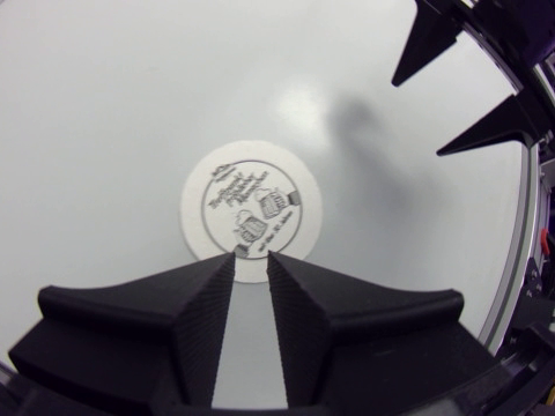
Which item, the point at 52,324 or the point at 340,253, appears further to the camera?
the point at 340,253

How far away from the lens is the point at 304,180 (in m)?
0.195

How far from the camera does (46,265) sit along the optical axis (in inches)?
5.36

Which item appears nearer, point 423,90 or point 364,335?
point 364,335

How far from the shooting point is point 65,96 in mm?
157

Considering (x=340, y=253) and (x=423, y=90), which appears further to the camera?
(x=423, y=90)

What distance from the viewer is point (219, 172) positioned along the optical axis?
0.592ft

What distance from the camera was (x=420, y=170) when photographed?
0.227 m

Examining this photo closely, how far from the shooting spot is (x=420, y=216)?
21.7 centimetres

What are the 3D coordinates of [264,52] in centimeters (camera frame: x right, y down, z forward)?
(-0.9, -14.0, 20.8)

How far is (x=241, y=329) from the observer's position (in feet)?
0.546

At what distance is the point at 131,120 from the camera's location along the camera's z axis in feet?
0.558

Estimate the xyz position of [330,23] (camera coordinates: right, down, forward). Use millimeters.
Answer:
(65, -203, 237)

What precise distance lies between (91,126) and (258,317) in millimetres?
192

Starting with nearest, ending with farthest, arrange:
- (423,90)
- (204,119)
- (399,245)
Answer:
(204,119) < (399,245) < (423,90)

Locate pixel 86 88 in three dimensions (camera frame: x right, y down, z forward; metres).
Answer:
(-0.162, -0.101, 0.163)

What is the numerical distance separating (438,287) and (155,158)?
27.2 cm

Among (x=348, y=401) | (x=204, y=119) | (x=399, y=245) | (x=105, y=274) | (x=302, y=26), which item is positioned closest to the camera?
(x=348, y=401)

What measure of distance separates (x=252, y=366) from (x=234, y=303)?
0.169ft

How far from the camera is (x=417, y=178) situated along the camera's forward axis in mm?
224

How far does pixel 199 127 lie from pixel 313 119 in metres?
0.092

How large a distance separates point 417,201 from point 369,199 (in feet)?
0.188

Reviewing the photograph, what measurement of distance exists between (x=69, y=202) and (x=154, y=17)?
0.195m
